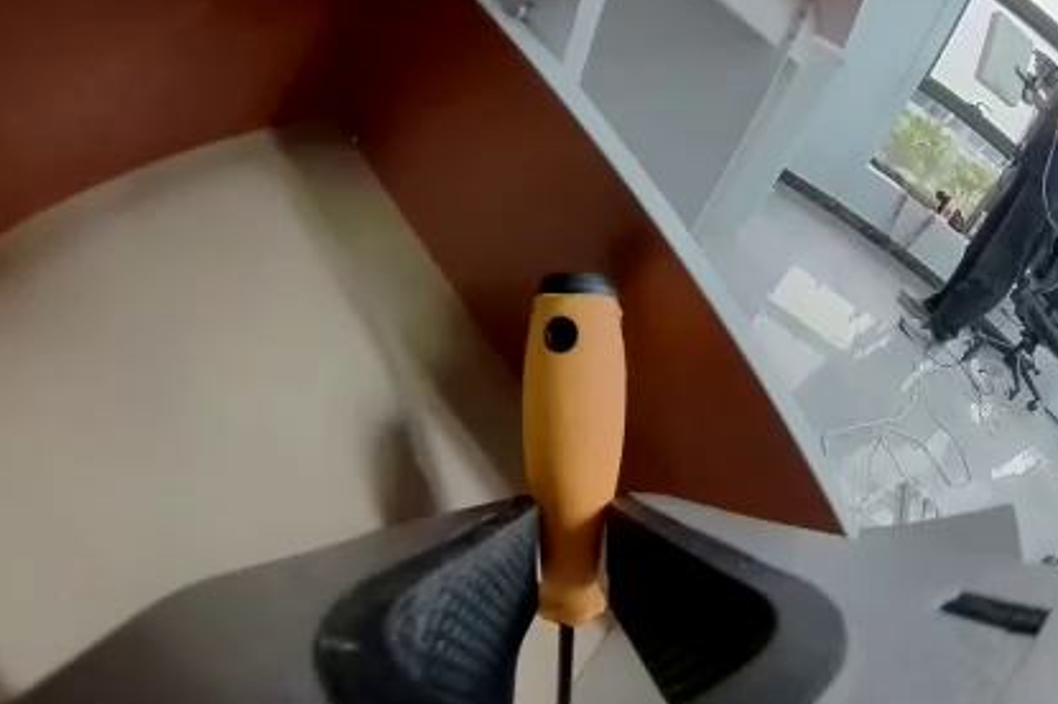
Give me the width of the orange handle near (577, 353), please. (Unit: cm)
About 2.6cm.
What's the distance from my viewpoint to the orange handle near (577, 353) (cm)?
About 10.3cm.
